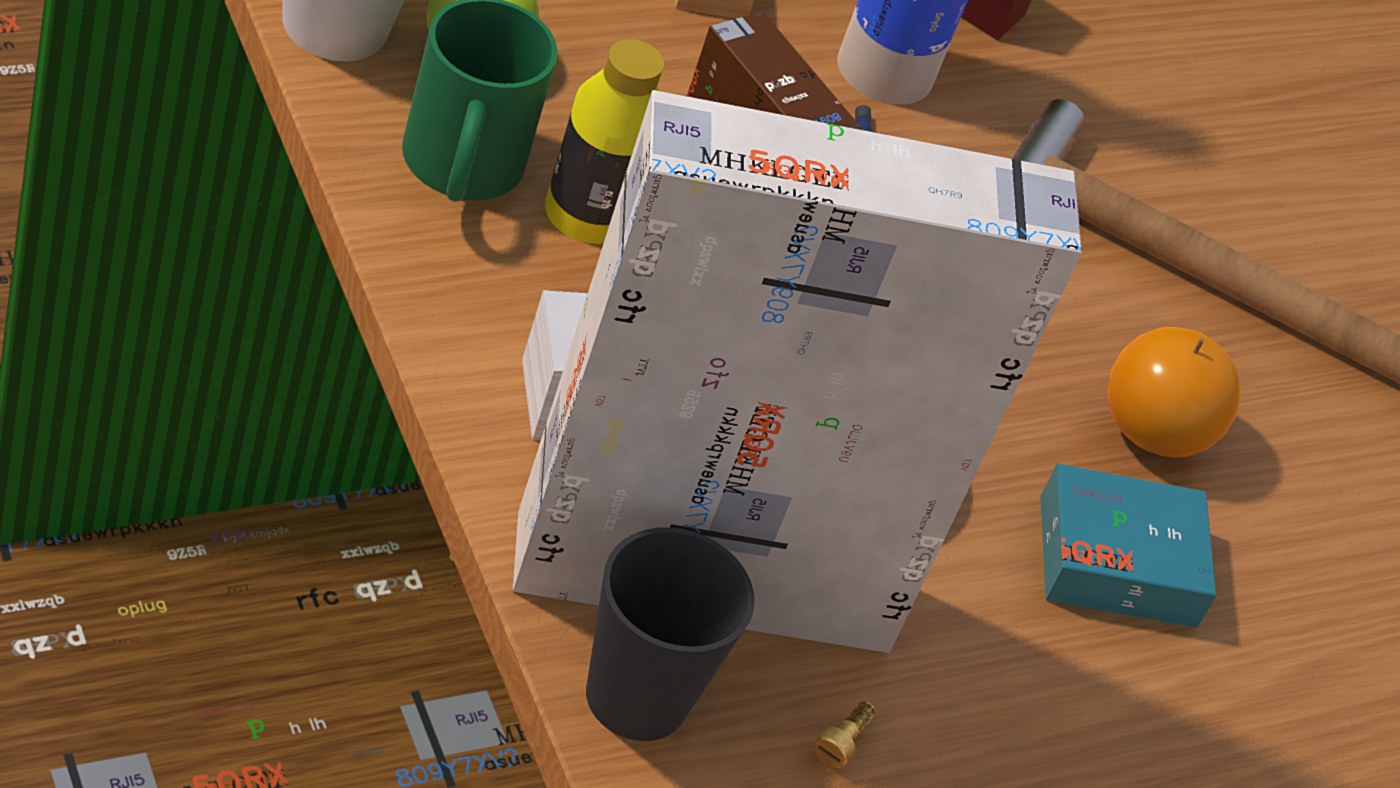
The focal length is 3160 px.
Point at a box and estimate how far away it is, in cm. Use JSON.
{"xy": [1127, 545], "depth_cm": 165.3}
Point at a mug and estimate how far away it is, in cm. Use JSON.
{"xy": [471, 115], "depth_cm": 167.7}
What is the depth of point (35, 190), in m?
2.30
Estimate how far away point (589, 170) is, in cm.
170.6
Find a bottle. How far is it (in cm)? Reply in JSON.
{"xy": [602, 141], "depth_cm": 168.9}
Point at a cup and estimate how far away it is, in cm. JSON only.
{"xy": [670, 607], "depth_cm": 153.7}
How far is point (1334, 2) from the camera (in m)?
2.05
